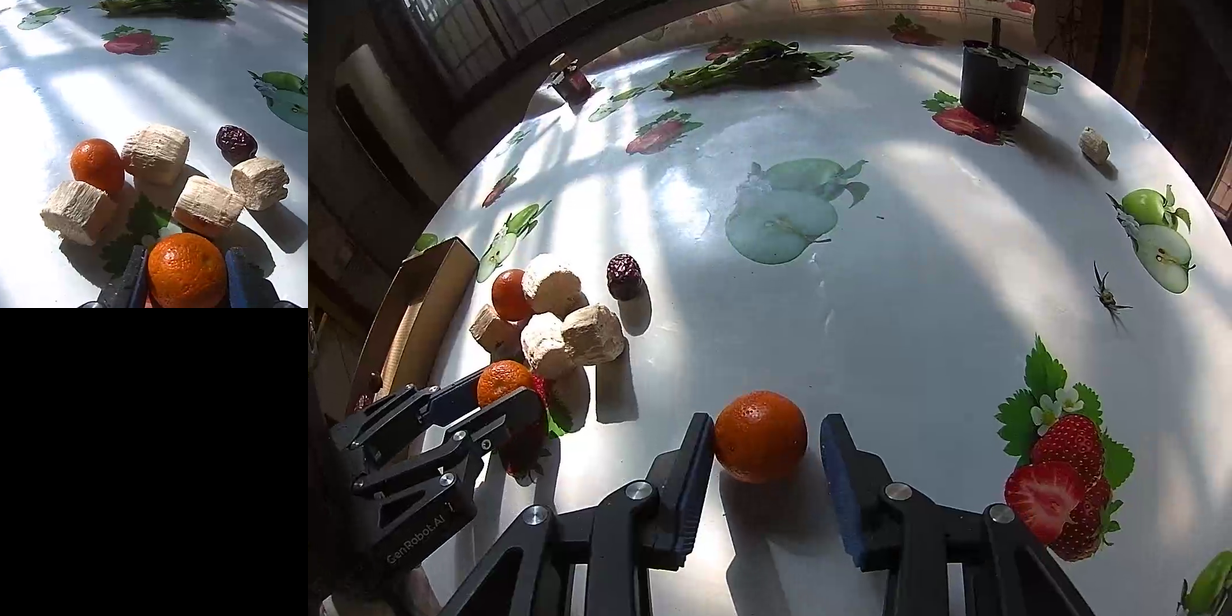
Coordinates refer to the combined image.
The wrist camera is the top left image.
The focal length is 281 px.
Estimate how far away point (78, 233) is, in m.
0.121
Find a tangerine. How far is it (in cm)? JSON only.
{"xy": [188, 273], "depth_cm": 10.3}
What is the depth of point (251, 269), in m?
0.101
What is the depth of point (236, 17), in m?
0.349
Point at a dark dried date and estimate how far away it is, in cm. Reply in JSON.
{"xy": [236, 144], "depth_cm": 16.8}
